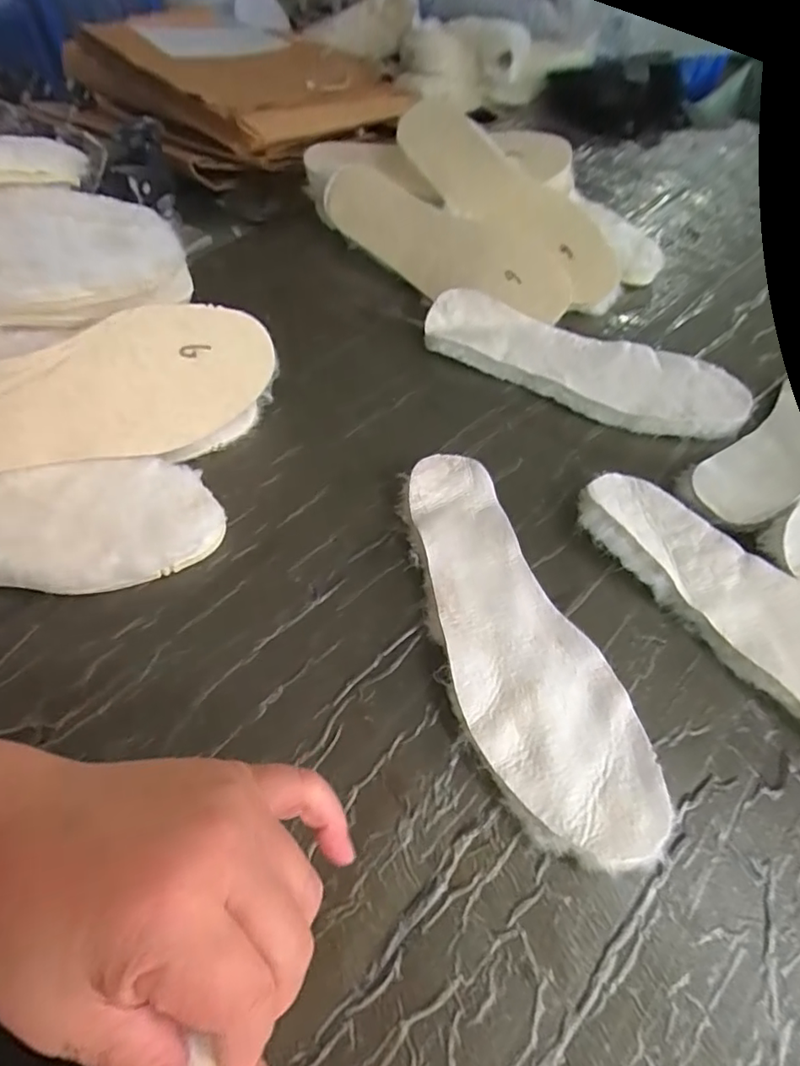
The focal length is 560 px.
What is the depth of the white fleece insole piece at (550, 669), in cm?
35.3
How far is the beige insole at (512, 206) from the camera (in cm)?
57.0
